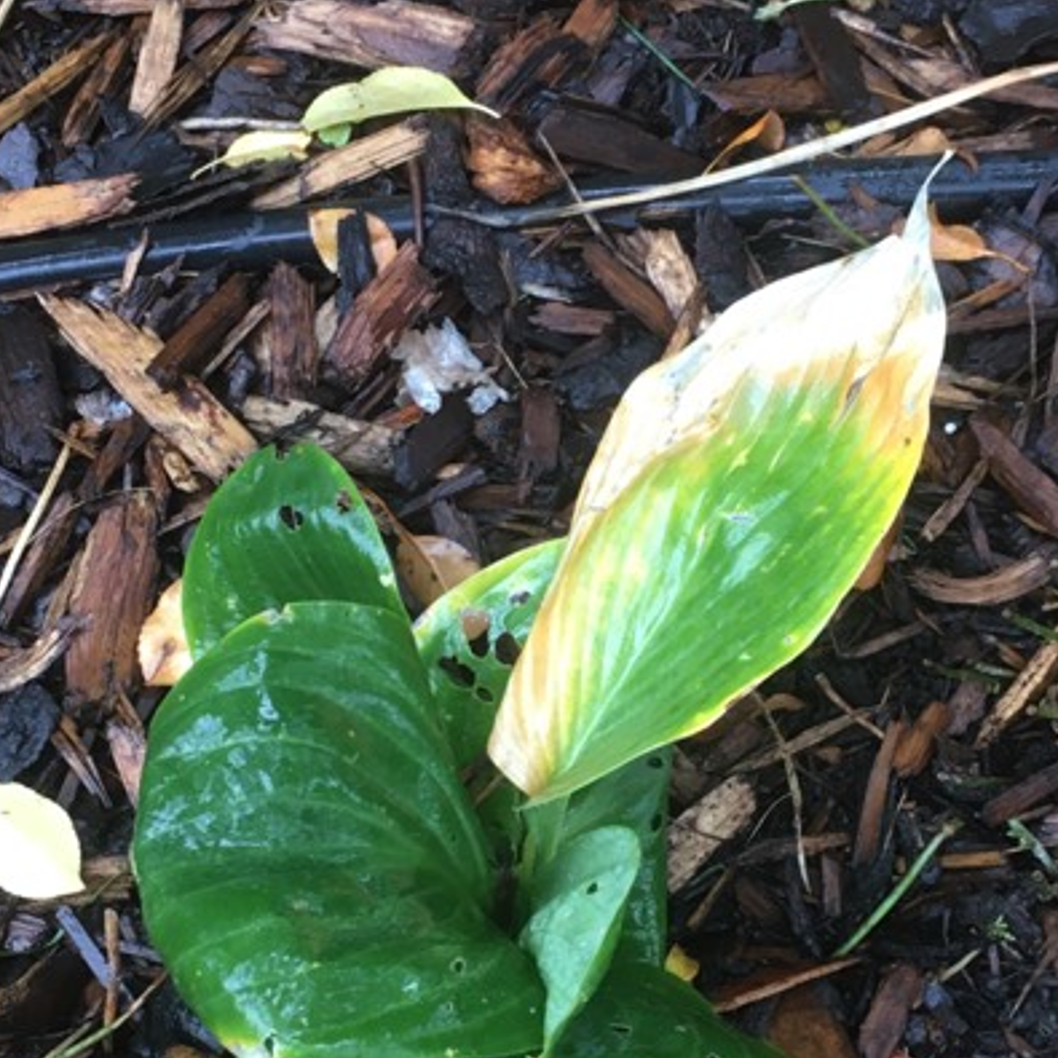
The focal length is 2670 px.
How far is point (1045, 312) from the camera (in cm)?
82.8
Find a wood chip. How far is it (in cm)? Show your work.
Position in the image: (370, 33)
Endpoints: (255, 25), (475, 41)
Span in pixels = √((475 - 255)² + (41 - 25)²) = 221 px
Physical span ≈ 7.2 cm
Distance from the camera = focal length × physical span / span in pixels = 2670 × 7.2 / 221 = 87.0 cm
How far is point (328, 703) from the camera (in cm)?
68.0
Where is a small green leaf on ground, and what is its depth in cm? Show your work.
Position in the image: (384, 100)
Endpoints: (304, 116), (459, 87)
Span in pixels = √((459 - 304)² + (116 - 87)²) = 158 px
Physical span ≈ 5.0 cm
Distance from the camera = focal length × physical span / span in pixels = 2670 × 5.0 / 158 = 84.5 cm
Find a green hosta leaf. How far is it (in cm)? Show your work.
Position in the image: (727, 512)
Endpoints: (529, 791), (925, 218)
Span in pixels = √((925 - 529)² + (791 - 218)²) = 697 px
Physical span ≈ 16.7 cm
Distance from the camera = focal length × physical span / span in pixels = 2670 × 16.7 / 697 = 64.0 cm
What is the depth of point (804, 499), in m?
0.635
